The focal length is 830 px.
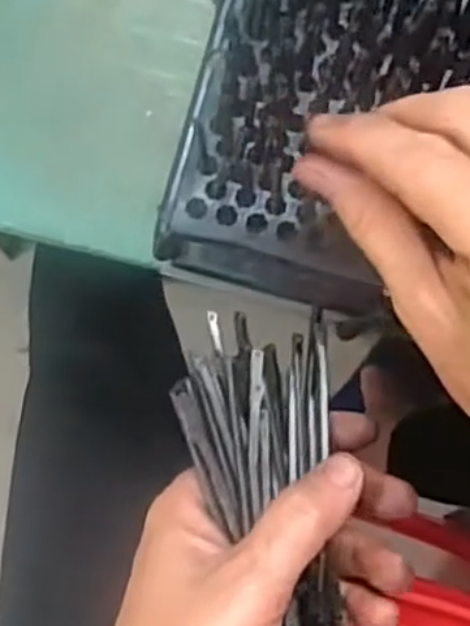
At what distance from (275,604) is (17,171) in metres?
0.238

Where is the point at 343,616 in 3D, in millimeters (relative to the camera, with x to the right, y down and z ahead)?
(36, 103, 295)

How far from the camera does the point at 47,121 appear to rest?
0.404 m

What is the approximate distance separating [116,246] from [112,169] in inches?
1.60

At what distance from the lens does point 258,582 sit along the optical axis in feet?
0.862

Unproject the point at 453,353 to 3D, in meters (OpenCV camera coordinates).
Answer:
(0.062, 0.011, 0.242)

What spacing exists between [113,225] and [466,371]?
0.672 feet

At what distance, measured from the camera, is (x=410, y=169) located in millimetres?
227

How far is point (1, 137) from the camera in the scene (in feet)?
1.311

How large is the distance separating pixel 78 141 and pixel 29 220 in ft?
0.158

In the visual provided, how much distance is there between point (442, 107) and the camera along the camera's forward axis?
0.772 ft

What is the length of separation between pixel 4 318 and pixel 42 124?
603 millimetres

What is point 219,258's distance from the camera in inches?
13.76

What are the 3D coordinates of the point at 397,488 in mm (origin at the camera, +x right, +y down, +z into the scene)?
(56, 60, 297)

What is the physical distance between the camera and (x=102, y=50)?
411 mm

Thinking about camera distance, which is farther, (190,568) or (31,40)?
(31,40)

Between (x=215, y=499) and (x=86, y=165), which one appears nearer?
(x=215, y=499)

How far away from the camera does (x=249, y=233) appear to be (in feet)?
1.008

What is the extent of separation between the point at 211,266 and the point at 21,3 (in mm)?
180

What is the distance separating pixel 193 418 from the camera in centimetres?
29.2
